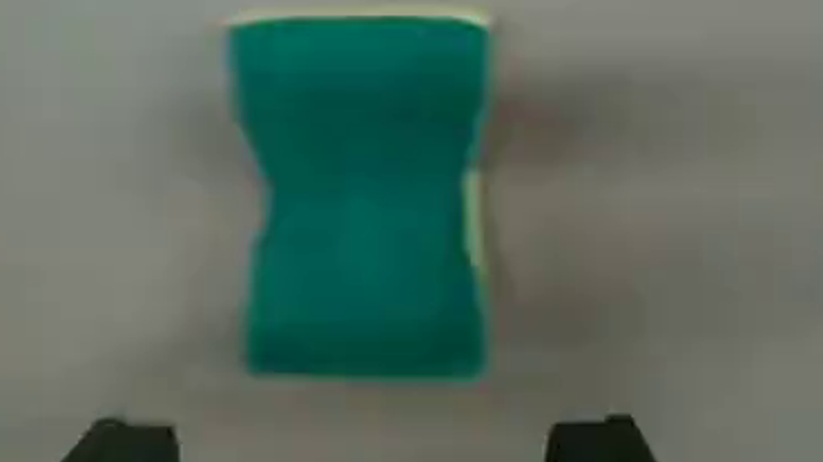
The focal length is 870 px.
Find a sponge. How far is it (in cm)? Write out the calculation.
Pixel: (360, 103)
Endpoints: (359, 10), (359, 376)
Size in pixels = 376 − 10 = 366 px
Actual size ≈ 9.9 cm
Depth = focal length × actual size ÷ size in pixels = 870 × 9.9 ÷ 366 = 23.5 cm
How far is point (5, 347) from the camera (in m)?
0.27
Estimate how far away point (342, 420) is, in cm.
27.0
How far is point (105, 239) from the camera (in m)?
0.26
